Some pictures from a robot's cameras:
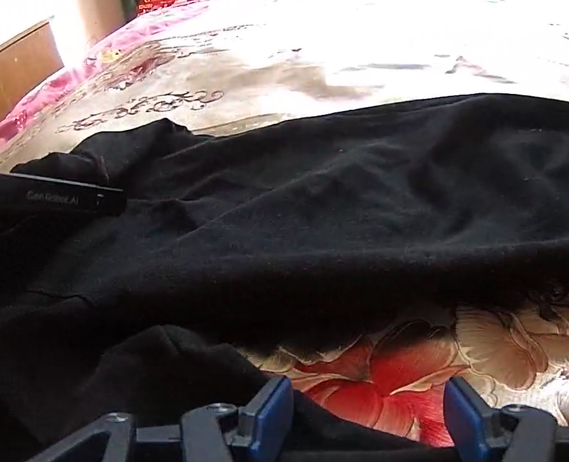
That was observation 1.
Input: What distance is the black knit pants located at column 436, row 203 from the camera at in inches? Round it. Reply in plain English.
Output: Seen from the camera, the black knit pants located at column 436, row 203 lie at a depth of 10 inches.
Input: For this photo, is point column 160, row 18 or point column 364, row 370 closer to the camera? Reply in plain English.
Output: Of point column 160, row 18 and point column 364, row 370, the shallower in depth is point column 364, row 370.
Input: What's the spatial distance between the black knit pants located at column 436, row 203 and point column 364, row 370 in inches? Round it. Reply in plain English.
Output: Straight-line distance, the black knit pants located at column 436, row 203 to point column 364, row 370: 4 inches.
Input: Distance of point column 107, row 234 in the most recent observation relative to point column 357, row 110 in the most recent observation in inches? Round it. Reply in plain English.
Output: From point column 357, row 110 in the most recent observation to point column 107, row 234 in the most recent observation it is 8 inches.
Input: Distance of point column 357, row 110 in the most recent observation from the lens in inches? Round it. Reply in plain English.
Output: The camera is separated from point column 357, row 110 in the most recent observation by 13 inches.
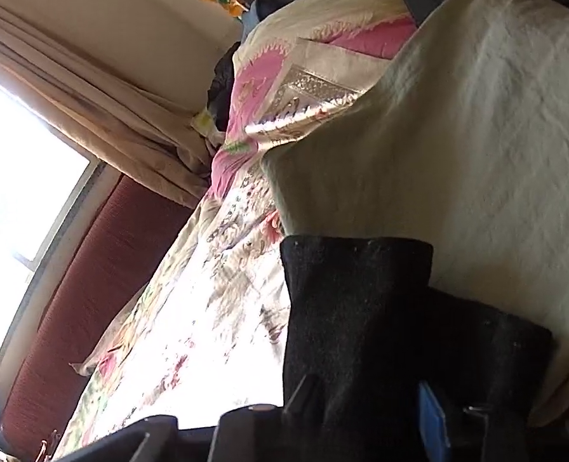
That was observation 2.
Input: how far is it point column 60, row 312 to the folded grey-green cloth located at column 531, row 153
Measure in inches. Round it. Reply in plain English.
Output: From point column 60, row 312 to the folded grey-green cloth located at column 531, row 153 it is 90 inches.
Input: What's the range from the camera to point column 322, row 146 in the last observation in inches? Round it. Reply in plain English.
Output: The range from the camera to point column 322, row 146 in the last observation is 10 inches.
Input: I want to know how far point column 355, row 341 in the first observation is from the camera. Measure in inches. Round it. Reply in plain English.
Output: Seen from the camera, point column 355, row 341 in the first observation lies at a depth of 8 inches.
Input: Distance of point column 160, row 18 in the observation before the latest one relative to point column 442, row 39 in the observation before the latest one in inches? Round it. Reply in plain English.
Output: Point column 442, row 39 in the observation before the latest one and point column 160, row 18 in the observation before the latest one sit about 36 inches from each other.
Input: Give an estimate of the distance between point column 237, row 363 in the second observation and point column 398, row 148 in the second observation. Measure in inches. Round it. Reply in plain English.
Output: Point column 237, row 363 in the second observation and point column 398, row 148 in the second observation are 12 inches apart.
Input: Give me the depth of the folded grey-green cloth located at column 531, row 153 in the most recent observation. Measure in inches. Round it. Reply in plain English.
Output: The estimated depth of the folded grey-green cloth located at column 531, row 153 in the most recent observation from the camera is 6 inches.
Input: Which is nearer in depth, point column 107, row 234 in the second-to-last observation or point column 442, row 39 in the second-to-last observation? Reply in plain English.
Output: Of point column 107, row 234 in the second-to-last observation and point column 442, row 39 in the second-to-last observation, the lower depth value goes to point column 107, row 234 in the second-to-last observation.
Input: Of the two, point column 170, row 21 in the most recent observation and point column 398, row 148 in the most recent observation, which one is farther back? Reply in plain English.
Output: Looking at point column 170, row 21 in the most recent observation and point column 398, row 148 in the most recent observation, the one further back is point column 170, row 21 in the most recent observation.
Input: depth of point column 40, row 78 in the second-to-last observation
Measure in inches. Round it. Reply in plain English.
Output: Relative to the camera, point column 40, row 78 in the second-to-last observation sits at a depth of 53 inches.
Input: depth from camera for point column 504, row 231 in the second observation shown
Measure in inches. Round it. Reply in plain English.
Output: The camera depth at point column 504, row 231 in the second observation shown is 6 inches.
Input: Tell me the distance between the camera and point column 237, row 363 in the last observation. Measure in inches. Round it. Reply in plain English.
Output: The z-distance from the camera to point column 237, row 363 in the last observation is 18 inches.
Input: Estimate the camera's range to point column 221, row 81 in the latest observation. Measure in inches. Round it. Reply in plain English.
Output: The range from the camera to point column 221, row 81 in the latest observation is 62 inches.
